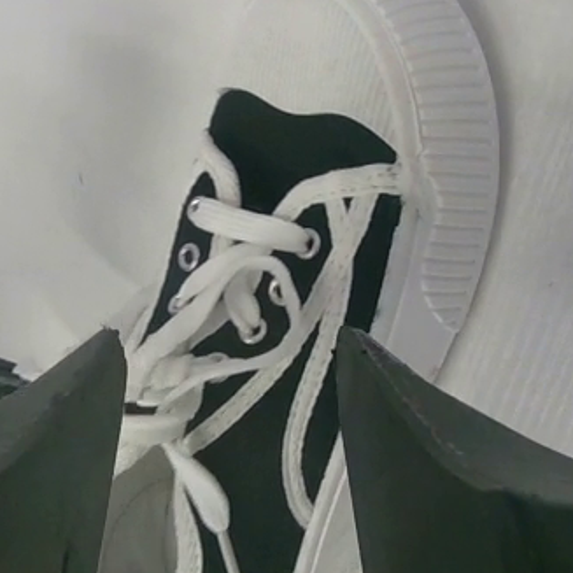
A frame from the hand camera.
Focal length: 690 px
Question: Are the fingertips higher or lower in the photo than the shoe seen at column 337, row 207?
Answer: In the photo, the fingertips appear lower than the shoe seen at column 337, row 207.

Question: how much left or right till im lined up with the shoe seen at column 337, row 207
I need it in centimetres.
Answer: Close to 2.8 cm right.

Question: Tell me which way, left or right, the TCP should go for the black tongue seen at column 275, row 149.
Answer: Right, I think.

